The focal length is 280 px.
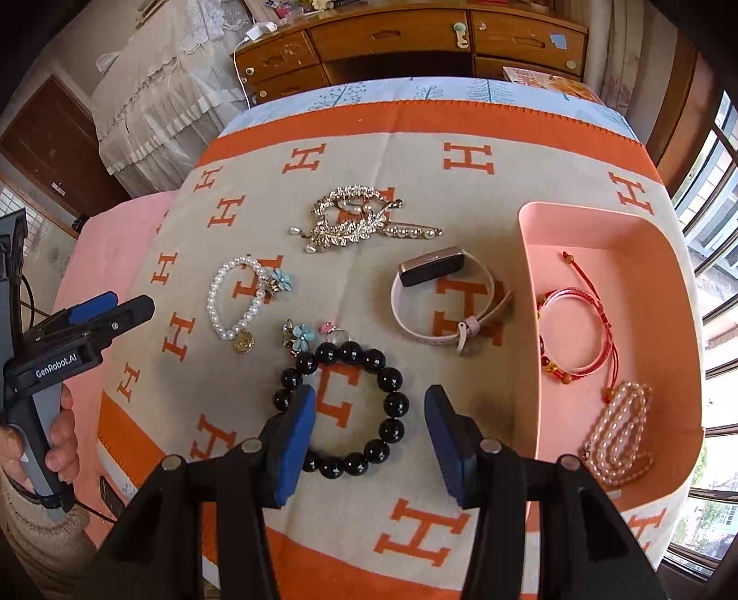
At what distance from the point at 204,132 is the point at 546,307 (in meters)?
1.425

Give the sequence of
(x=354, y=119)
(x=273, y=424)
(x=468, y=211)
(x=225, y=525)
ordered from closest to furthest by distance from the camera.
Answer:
(x=225, y=525) < (x=273, y=424) < (x=468, y=211) < (x=354, y=119)

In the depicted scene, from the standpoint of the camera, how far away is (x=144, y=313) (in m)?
0.154

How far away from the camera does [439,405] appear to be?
0.101 metres

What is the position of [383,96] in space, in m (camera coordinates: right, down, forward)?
(0.018, -0.295, 0.290)

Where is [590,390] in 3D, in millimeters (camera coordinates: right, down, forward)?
(139, 45, 133)

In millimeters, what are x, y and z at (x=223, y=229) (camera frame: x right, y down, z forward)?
(-161, -98, 268)

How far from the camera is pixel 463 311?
6.89 inches

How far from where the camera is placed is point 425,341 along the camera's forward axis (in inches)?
6.66

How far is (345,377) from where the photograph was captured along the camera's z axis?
0.181 meters

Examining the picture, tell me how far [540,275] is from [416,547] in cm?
19.5

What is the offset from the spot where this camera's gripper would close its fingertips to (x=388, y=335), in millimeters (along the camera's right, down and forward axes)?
(11, -26, 54)

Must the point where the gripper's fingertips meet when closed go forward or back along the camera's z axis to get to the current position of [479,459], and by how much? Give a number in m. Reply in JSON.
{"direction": "back", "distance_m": 0.058}

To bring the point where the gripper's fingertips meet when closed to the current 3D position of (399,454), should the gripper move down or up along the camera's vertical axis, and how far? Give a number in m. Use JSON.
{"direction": "down", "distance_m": 0.046}

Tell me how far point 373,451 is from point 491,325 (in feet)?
0.346

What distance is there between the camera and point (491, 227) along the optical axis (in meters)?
0.189

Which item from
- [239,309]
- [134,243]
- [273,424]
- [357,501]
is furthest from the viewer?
[134,243]

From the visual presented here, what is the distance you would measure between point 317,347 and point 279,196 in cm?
16.8

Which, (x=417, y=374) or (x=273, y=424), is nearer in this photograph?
(x=273, y=424)

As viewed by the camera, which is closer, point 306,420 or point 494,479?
point 494,479

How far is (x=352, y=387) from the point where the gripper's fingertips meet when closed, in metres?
0.050

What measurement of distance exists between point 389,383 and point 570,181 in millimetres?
234

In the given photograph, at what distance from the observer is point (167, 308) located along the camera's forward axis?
256mm

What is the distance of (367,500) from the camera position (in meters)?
0.150

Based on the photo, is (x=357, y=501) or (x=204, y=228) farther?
(x=204, y=228)

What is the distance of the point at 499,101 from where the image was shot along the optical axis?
241 millimetres
